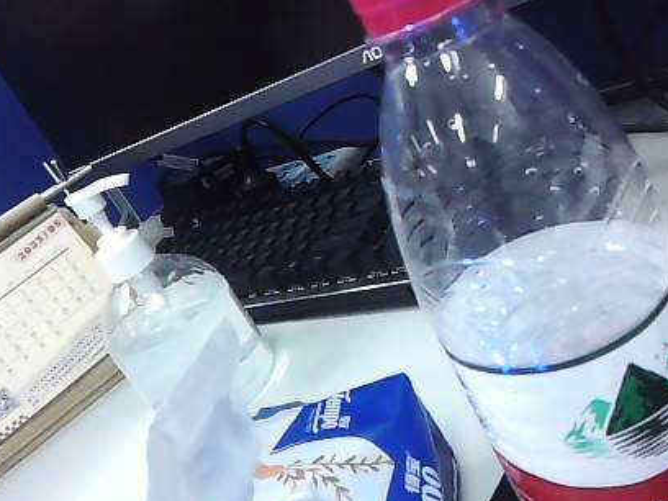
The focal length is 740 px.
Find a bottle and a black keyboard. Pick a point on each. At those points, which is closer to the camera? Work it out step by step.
Bottle: at (541, 262), depth ≈ 16.2 cm
Black keyboard: at (308, 249), depth ≈ 53.2 cm
Compare the depths: 16.2 < 53.2
Answer: bottle
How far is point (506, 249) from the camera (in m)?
0.162
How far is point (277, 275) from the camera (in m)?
0.529
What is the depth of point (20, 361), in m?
0.568
